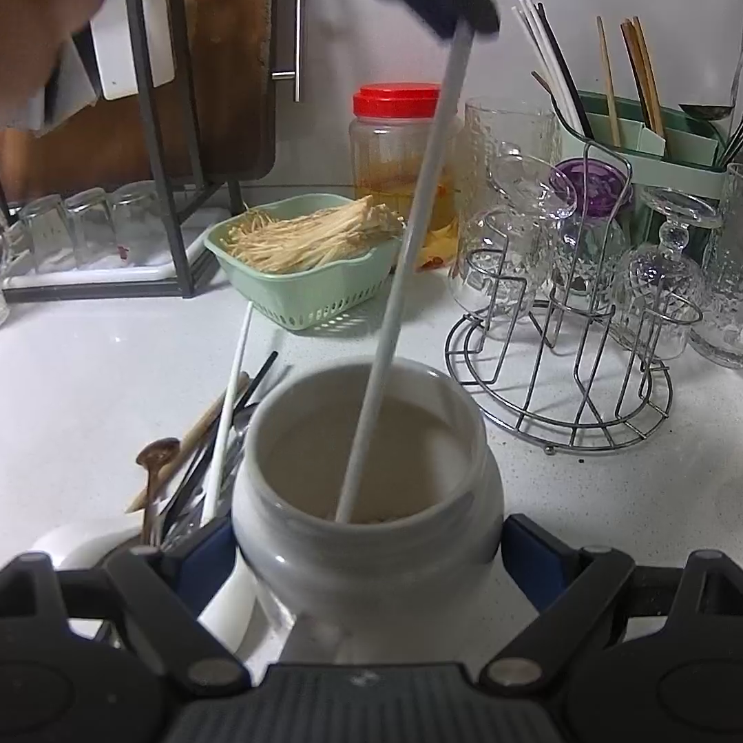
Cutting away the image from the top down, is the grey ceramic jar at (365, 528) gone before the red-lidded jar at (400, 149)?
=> No
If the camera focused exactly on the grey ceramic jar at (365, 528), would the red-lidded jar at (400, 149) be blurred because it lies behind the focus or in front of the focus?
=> Behind the focus
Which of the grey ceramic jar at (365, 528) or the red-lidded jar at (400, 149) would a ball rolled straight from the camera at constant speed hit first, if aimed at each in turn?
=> The grey ceramic jar
